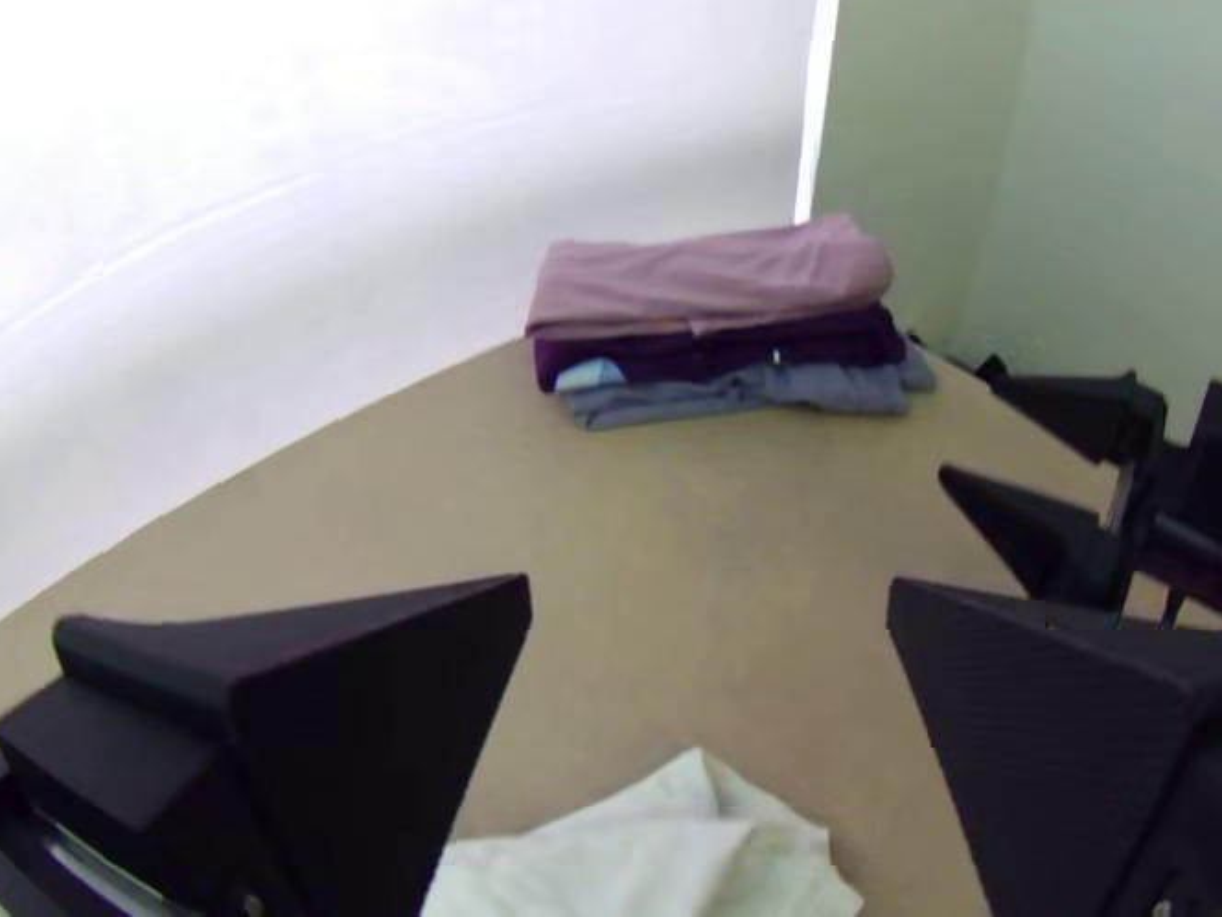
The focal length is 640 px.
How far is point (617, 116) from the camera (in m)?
0.632
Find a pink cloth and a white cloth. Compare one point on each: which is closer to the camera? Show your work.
Pink cloth: pixel (760, 277), depth: about 52.1 cm
White cloth: pixel (692, 846), depth: about 26.1 cm
Comparison: 26.1 < 52.1
Answer: white cloth
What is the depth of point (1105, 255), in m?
1.429
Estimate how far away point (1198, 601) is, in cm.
22.8
